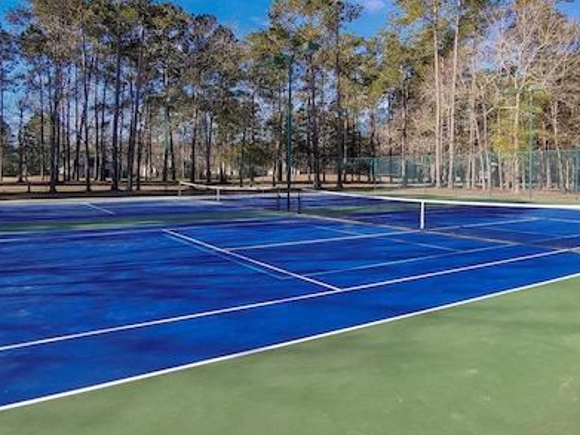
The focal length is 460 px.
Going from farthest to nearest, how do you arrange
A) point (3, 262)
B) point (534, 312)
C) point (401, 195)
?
1. point (401, 195)
2. point (3, 262)
3. point (534, 312)

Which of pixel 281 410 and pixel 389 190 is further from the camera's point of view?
pixel 389 190

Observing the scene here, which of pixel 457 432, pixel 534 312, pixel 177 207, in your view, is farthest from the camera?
pixel 177 207

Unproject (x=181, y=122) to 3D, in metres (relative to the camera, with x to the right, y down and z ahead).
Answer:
(-9.52, -8.41, 39.88)

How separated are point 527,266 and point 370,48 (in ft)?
124

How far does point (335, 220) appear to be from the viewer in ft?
49.6

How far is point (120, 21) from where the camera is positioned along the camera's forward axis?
2861cm

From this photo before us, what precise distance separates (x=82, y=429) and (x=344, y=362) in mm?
2057

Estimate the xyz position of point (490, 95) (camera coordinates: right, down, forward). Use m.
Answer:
(14.12, -8.64, 32.02)

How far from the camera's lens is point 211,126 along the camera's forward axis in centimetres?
4178

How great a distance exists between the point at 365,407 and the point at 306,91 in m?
41.9

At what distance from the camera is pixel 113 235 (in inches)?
464

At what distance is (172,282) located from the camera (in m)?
6.96

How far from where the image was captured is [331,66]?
36946 mm

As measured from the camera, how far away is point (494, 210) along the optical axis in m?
20.3

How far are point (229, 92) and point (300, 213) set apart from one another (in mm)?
24338

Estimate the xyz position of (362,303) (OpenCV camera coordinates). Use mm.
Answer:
(897, 1044, 5838)

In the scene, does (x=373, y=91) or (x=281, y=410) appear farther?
(x=373, y=91)

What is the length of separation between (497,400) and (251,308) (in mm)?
3025

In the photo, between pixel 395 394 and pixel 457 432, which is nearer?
pixel 457 432

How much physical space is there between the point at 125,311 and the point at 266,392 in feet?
8.95

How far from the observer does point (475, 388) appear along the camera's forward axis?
11.8 feet

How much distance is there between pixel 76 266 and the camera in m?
8.05
